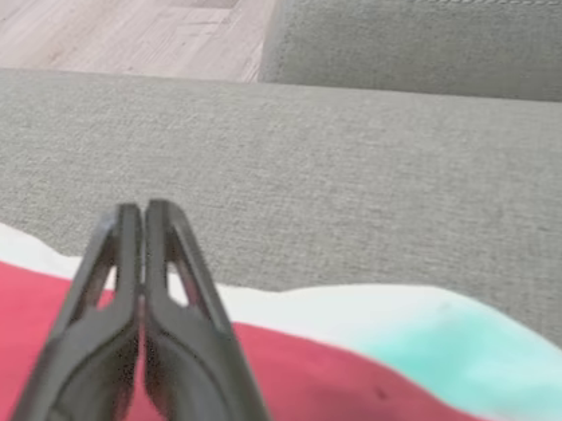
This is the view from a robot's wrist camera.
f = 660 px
Measure the point at <297, 216> to the point at <487, 388>, straight line. In cm, please. A rough figure will do. -> 10 cm
Work out how far the point at <82, 174> is from the camera's viewpoint. In cm, please. A rough figure will do. -> 24 cm
How far away does the point at <297, 216> sit from the point where this was shot? In cm, please. A rough figure will do. -> 22 cm
The point at <487, 388> is how far from the camera? In cm, please. A rough figure will do. -> 12 cm
Let me know the depth of the point at <404, 239>. In cm, please. A rough figure will do. -> 21 cm
From where this photo was taken, how far away is the point at <203, 219>? In cm, please. A rough figure will do. -> 22 cm
